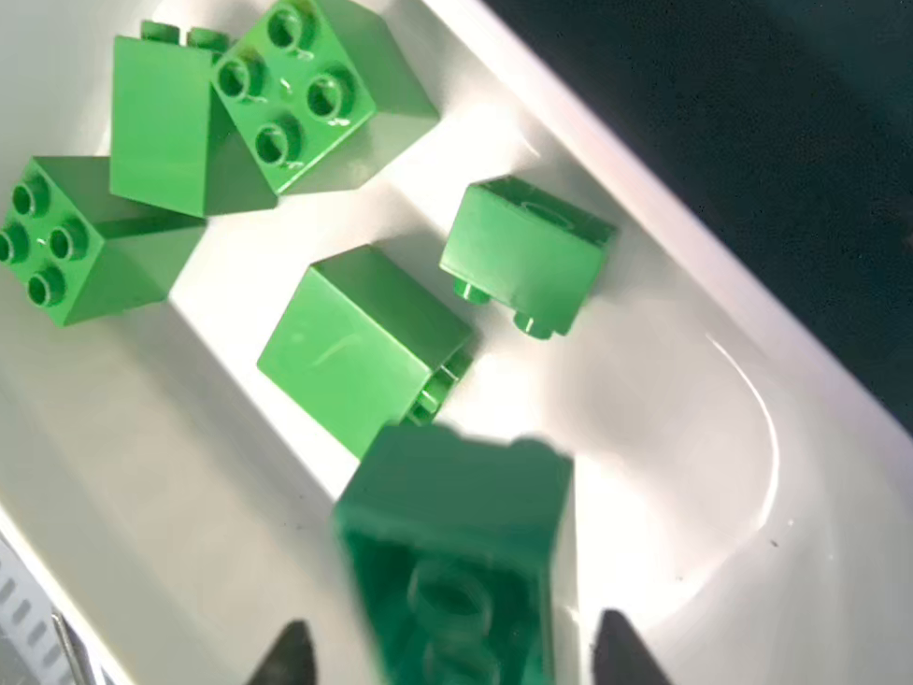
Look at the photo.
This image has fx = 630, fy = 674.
Question: To get the long green lego at [320, 92] to the green brick at [364, 353], which way does it have to go in the frame: down or up?
Answer: down

Question: Considering the gripper fingers open to 0.07 meters, is the green brick at [364, 353] too wide to fit between them?
Answer: no

